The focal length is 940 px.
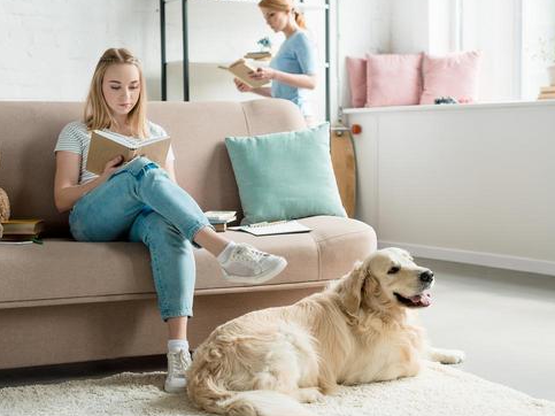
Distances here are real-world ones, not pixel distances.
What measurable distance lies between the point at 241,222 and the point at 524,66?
104 inches

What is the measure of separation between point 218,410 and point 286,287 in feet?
2.36

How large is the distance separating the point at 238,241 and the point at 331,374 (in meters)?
0.56

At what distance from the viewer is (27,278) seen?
2674 mm

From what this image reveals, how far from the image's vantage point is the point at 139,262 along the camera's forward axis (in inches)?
110

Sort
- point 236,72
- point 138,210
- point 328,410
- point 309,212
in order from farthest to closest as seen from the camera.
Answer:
1. point 236,72
2. point 309,212
3. point 138,210
4. point 328,410

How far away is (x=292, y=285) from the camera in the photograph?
3.03 metres

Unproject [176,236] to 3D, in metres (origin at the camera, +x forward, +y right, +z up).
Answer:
(2.78, -0.30, -0.08)

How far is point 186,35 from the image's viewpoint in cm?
516

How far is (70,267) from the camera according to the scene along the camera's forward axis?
8.94 feet

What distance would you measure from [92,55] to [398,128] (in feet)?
6.02

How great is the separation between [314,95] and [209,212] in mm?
2842

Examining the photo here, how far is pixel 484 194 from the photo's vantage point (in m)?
5.07

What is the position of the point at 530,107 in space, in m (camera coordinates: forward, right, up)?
(4.74, 1.27, 0.51)

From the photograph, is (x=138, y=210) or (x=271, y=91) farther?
(x=271, y=91)

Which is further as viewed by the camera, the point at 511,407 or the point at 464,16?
the point at 464,16

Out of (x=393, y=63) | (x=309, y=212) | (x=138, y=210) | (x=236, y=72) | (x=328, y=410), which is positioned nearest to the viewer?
(x=328, y=410)

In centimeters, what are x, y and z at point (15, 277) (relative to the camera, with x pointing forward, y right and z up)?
(266, -75, -20)

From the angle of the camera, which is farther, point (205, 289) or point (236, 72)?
point (236, 72)

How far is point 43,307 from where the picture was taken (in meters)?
2.79

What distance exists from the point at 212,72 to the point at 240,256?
3.00 meters

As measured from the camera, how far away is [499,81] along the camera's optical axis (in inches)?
218

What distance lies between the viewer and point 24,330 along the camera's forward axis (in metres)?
2.77
